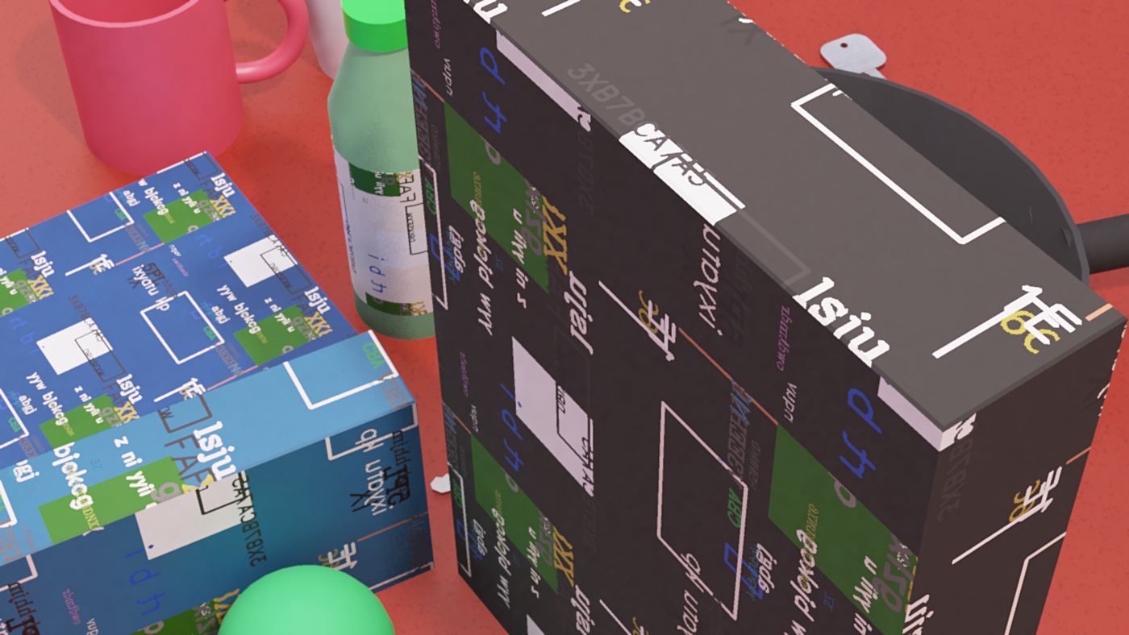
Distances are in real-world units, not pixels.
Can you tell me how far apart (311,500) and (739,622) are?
0.196 m

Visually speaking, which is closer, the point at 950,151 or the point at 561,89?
the point at 561,89

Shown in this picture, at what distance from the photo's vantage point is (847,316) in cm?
41.7

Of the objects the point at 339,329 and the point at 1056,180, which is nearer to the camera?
the point at 339,329

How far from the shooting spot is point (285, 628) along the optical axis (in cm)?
63.8

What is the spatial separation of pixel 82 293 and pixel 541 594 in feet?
0.861

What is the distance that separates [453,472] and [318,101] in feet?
0.977

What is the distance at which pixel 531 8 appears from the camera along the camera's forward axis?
1.616ft

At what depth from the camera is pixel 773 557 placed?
0.489m

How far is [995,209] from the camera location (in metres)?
0.825

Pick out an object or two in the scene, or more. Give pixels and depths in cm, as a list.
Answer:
- key [854,56]: 92.9 cm

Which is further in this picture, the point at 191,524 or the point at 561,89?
the point at 191,524

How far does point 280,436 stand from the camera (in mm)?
648

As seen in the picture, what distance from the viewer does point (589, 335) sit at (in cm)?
52.4

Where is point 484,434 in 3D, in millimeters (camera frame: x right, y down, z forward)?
(-26, 39, 633)

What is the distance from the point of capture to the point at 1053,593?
717 millimetres

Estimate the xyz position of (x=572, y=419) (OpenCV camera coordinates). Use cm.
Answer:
(0.2, 3.0, 56.2)

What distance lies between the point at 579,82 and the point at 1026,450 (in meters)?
0.140
